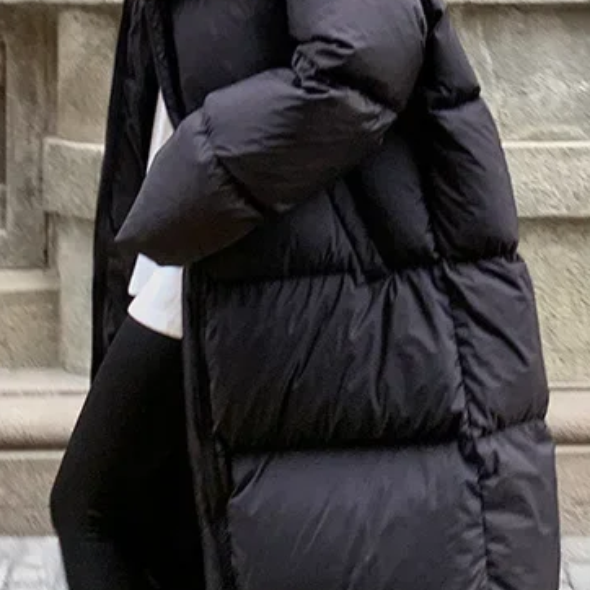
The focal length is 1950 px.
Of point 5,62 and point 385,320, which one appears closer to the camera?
point 385,320

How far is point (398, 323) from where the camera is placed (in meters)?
2.85

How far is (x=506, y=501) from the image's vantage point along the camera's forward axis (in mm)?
2884

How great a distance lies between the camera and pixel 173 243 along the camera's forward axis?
2.72 meters

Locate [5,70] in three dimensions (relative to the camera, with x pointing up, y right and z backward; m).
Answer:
(0.66, -0.85, -5.70)

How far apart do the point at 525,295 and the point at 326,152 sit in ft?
1.44

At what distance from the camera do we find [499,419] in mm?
2901

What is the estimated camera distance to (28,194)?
5.74 m

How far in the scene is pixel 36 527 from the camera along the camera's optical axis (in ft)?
17.8

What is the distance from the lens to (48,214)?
5.72m

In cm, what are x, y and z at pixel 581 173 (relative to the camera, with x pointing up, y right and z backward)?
(33, 78, -539)

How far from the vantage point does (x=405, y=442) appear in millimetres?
2869

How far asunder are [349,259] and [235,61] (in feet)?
1.11

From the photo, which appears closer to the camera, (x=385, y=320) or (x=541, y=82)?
(x=385, y=320)

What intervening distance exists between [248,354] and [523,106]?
9.07 feet

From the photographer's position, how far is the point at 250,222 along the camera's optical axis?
8.97 feet

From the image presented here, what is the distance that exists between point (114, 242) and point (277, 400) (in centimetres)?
37

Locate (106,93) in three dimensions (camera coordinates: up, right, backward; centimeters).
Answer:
(57, -53, -545)

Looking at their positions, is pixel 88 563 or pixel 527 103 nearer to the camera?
pixel 88 563

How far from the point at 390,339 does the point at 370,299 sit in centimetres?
7

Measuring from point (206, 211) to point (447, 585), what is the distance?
25.6 inches
